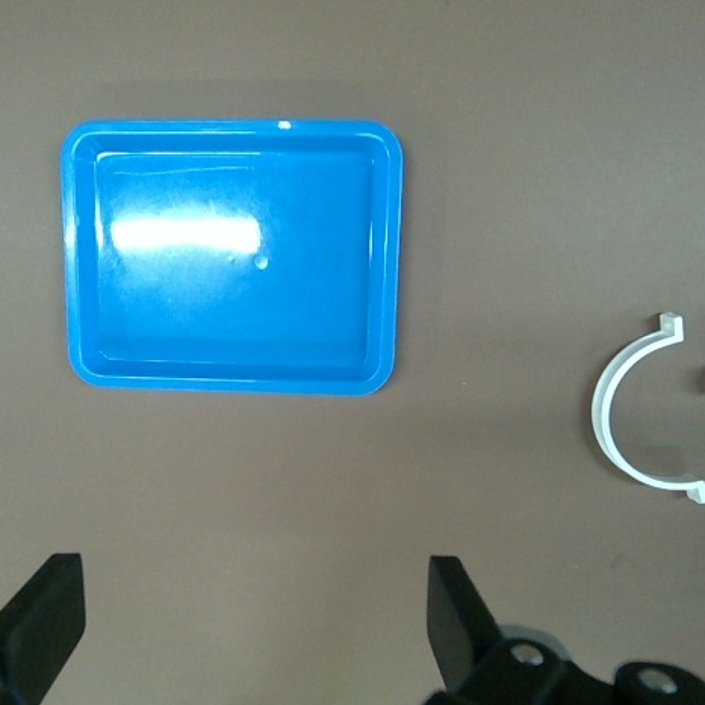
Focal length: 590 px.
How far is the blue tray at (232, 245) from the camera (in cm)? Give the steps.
Actual size ≈ 32.9 cm
Edge pixels: (65, 257), (397, 257)
Size in the image = 397 − 65 = 332 px
Depth = focal length × actual size ÷ size in the image = 590 × 32.9 ÷ 332 = 58.5 cm
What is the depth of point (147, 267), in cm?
60.9
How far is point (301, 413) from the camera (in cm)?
62.8
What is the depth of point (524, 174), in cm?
57.5
